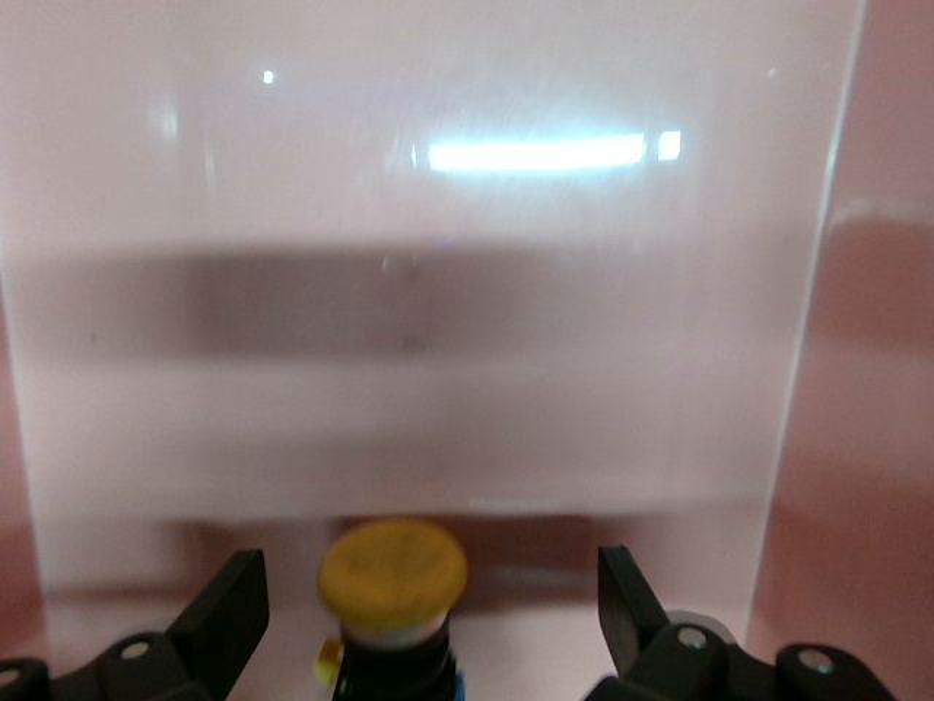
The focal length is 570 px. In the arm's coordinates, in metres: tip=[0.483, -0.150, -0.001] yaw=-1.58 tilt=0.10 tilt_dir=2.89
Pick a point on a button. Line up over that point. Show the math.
Button: at (391, 586)
Spot straight below the gripper: (433, 558)
Error right in the image ≈ -0.010 m
Error up in the image ≈ 0.002 m
Image right, in the arm's axes = (cos(yaw), sin(yaw)) = (cos(-1.58), sin(-1.58)) = (-0.009, -1.000)
Image up, in the arm's axes = (-sin(yaw), cos(yaw)) = (1.000, -0.009)
Move = error right × image right + error up × image up = -0.010 × (-0.009, -1.000) + 0.002 × (1.000, -0.009) = (0.002, 0.010) m
Target = tip + move = (0.483, -0.150) + (0.002, 0.010) = (0.485, -0.140) m
Length of the move = √(0.002² + 0.010²) = 0.010 m
Lined up before moving (within 0.02 m)? 0.010 < 0.02, so yes
